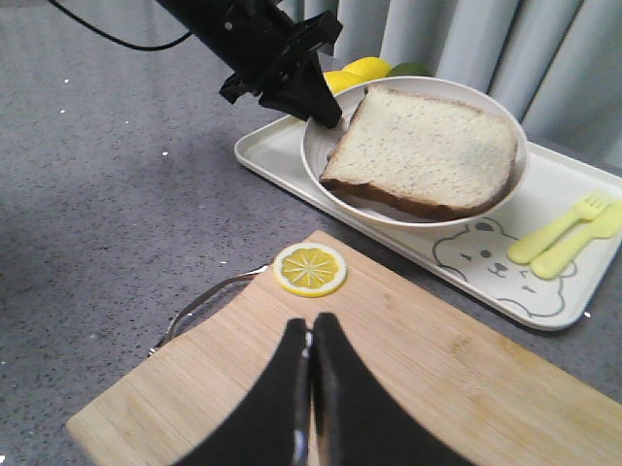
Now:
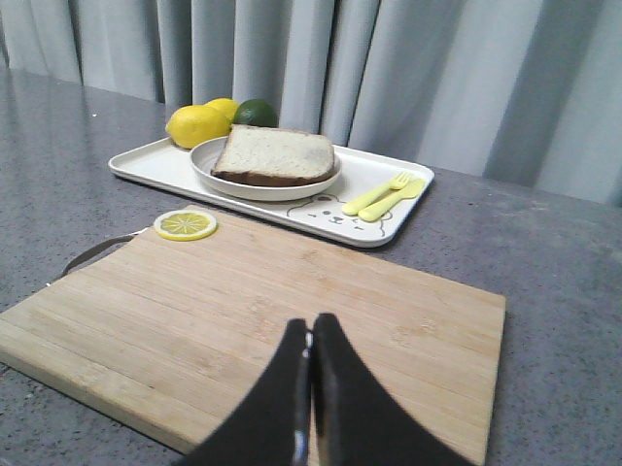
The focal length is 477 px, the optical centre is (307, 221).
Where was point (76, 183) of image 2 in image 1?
[199, 171]
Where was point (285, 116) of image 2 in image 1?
[442, 75]
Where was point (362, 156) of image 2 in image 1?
[543, 155]
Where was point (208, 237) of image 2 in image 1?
[334, 293]
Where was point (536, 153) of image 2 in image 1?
out of view
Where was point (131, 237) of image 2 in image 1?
[248, 280]
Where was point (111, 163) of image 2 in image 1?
[237, 149]
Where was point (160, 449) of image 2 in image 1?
out of view
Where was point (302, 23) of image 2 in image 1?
out of view
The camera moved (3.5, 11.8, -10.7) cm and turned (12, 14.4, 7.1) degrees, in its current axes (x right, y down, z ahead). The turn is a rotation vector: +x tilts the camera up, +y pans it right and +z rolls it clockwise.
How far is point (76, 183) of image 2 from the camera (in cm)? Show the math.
Match in image 1: (199, 171)
Lens distortion: small
Corrected for the turn = (199, 171) rotated by (-12, -14.4, -7.1) degrees = (62, 295)
Disparity in y = 295 - 183 = 112 px
Pixels from centre = 295 - 221 = 74 px
Depth = (focal length * move down - pixels from centre * move ahead) / disparity = (477 * 11.8 - 74 * (-10.7)) / 112 = (5628.6 - (-791.8)) / 112 = 6420.4 / 112 = 57.3 cm
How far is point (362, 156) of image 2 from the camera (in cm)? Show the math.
Match in image 1: (543, 155)
Lens distortion: small
Corrected for the turn = (543, 155) rotated by (-12, -14.4, -7.1) degrees = (403, 238)
Disparity in y = 238 - 156 = 82 px
Pixels from centre = 238 - 221 = 17 px
Depth = (focal length * move down - pixels from centre * move ahead) / disparity = (477 * 11.8 - 17 * (-10.7)) / 82 = (5628.6 - (-181.9)) / 82 = 5810.5 / 82 = 70.9 cm
